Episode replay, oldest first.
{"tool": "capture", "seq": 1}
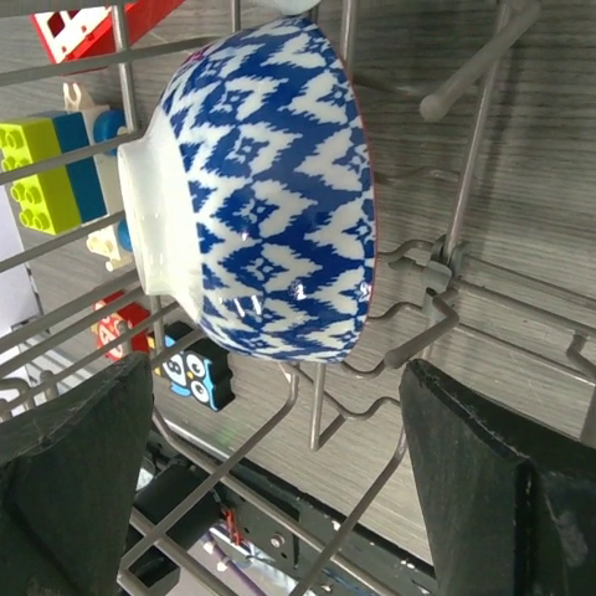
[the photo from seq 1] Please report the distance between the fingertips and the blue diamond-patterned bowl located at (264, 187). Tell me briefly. Estimated at 5.0 cm.
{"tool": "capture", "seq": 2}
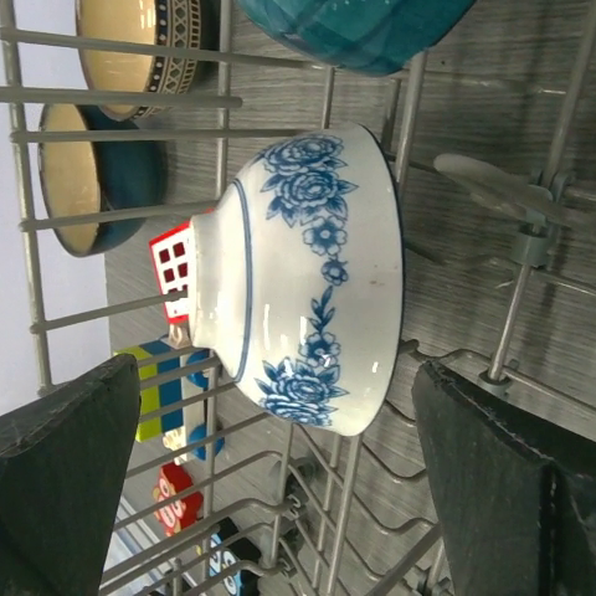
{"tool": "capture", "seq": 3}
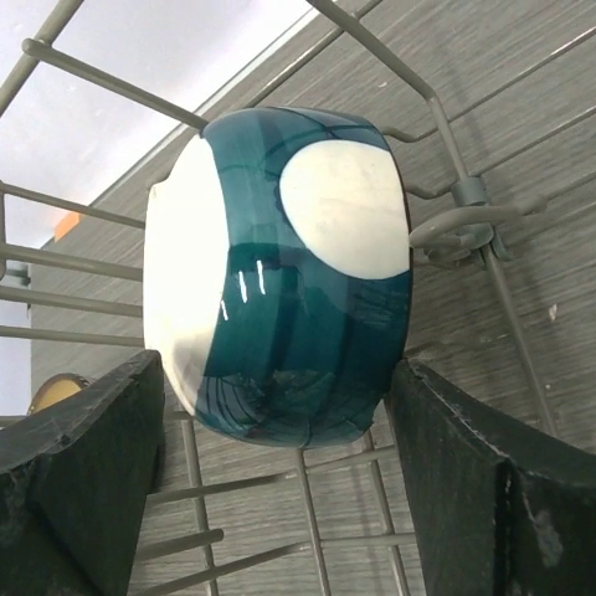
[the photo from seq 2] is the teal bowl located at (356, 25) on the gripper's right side yes
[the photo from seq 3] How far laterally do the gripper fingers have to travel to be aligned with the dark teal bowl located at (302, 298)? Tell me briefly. Best guess: 0.7 cm right.
